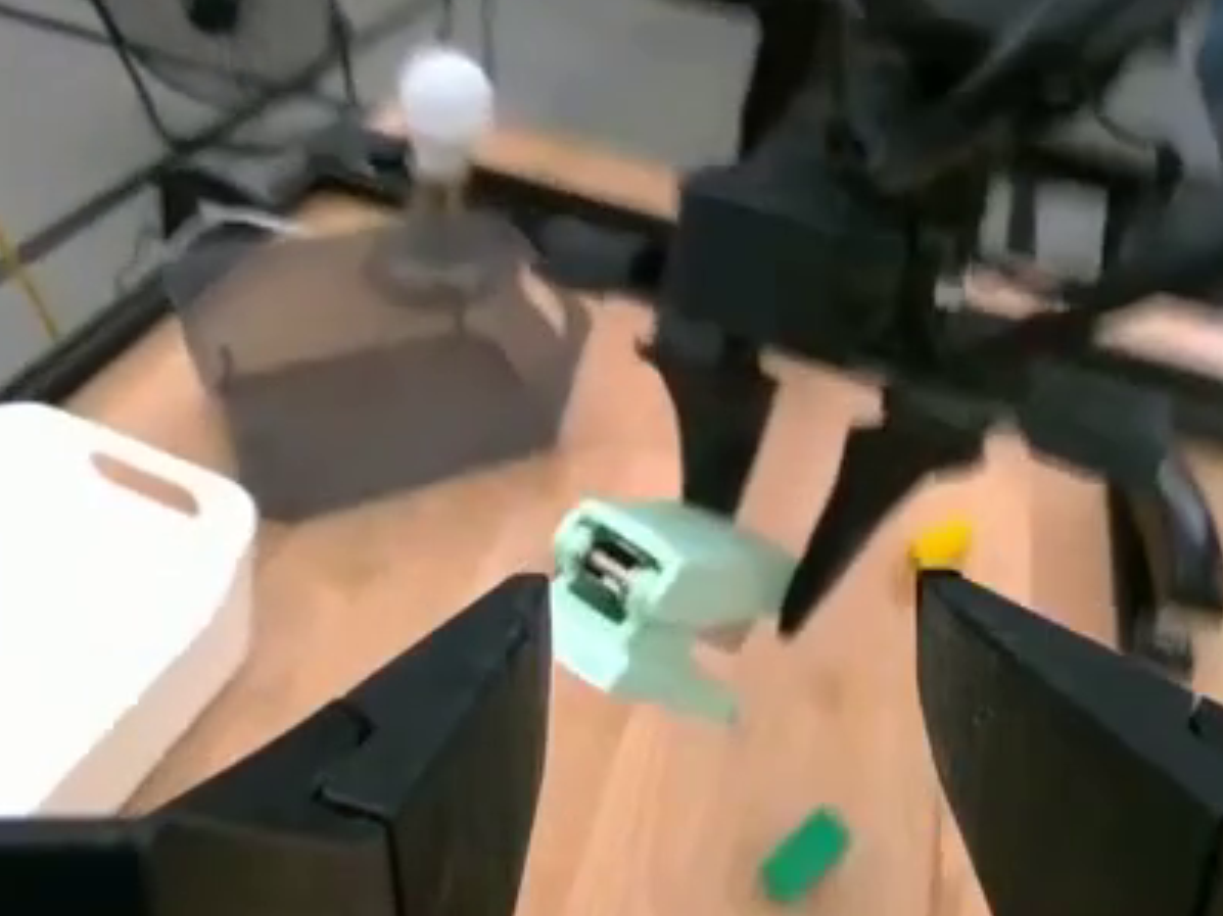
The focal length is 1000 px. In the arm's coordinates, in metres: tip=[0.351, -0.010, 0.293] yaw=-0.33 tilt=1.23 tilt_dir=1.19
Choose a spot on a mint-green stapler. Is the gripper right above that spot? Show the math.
Mint-green stapler: pixel (672, 577)
Where the gripper would land: below the image
Offset right in the image: about 0.010 m
Offset up in the image: about 0.074 m
Image right, in the arm's axes = (cos(yaw), sin(yaw)) = (cos(-0.33), sin(-0.33)) = (0.946, -0.324)
Image up, in the arm's axes = (-sin(yaw), cos(yaw)) = (0.324, 0.946)
Move = offset right * image right + offset up * image up = 0.010 * (0.946, -0.324) + 0.074 * (0.324, 0.946) = (0.033, 0.067) m
Goal = tip + move = (0.351, -0.010) + (0.033, 0.067) = (0.384, 0.057) m
Distance to move = sqrt(0.033^2 + 0.067^2) = 0.075 m
Lined up (within 0.02 m)? 0.075 >= 0.02, so no
